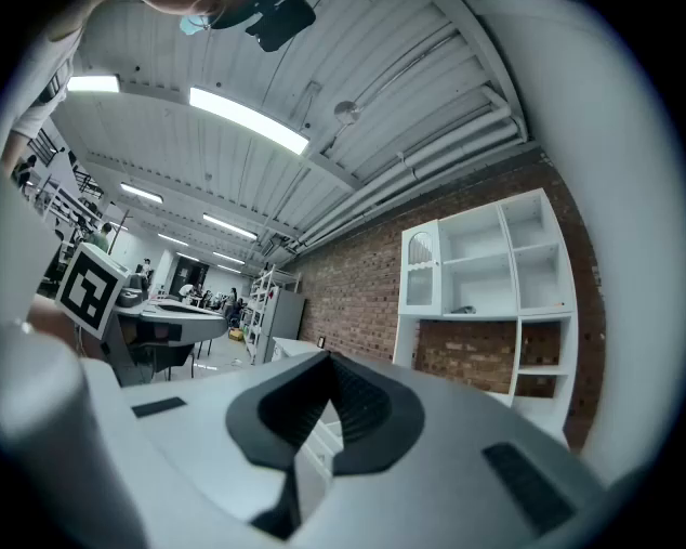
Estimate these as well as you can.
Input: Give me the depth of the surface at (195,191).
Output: 84.6 inches
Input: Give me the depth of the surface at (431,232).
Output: 41.8 inches
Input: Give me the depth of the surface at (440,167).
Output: 47.1 inches
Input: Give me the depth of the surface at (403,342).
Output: 42.4 inches
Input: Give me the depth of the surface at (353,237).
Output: 95.1 inches
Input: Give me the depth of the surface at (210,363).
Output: 75.2 inches
